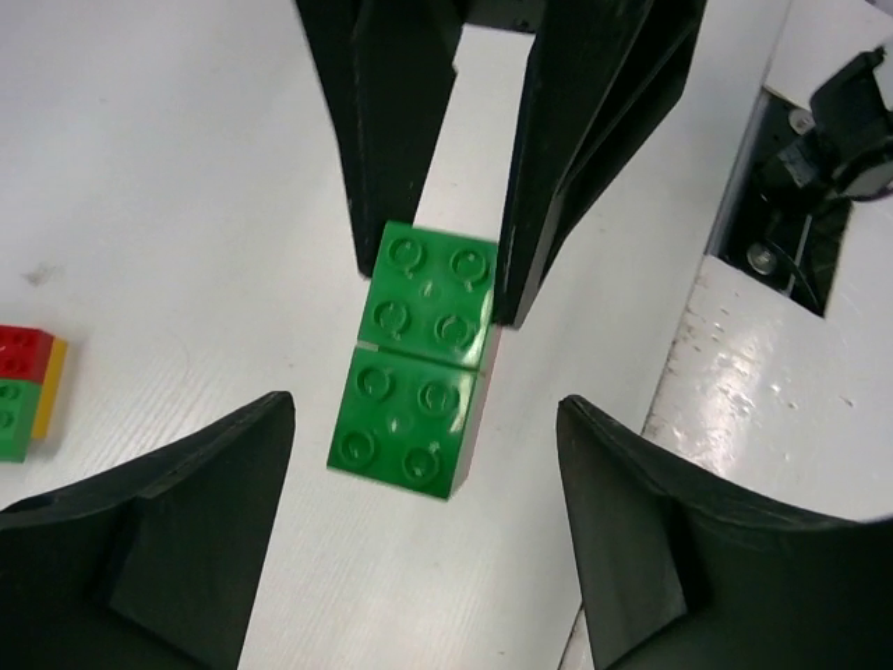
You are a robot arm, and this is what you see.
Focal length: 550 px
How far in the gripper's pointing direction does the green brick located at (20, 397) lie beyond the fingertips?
About 3.6 inches.

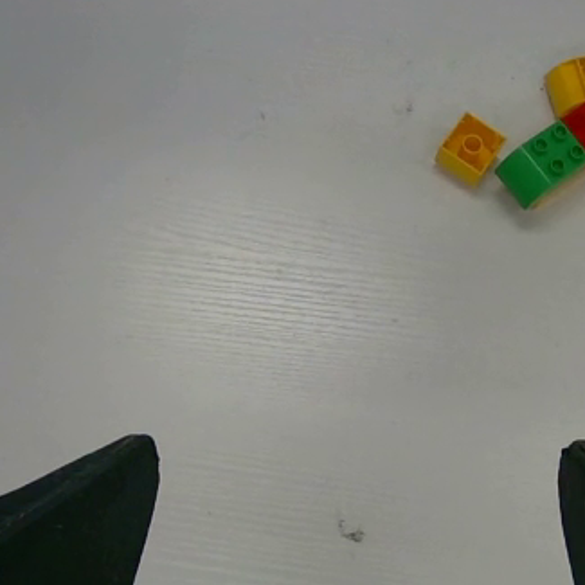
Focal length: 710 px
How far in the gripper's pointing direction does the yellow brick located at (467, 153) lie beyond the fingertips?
About 11.8 inches.

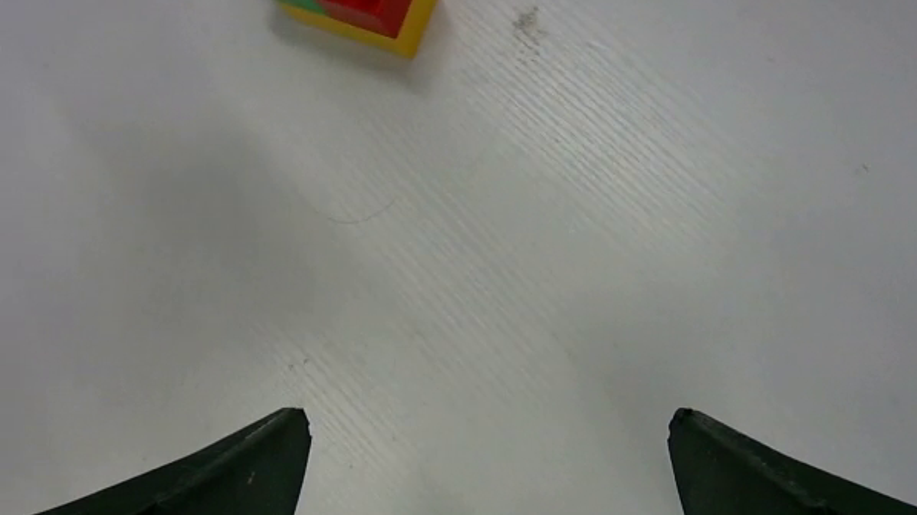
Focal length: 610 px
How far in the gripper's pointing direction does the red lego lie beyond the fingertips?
About 6.3 inches.

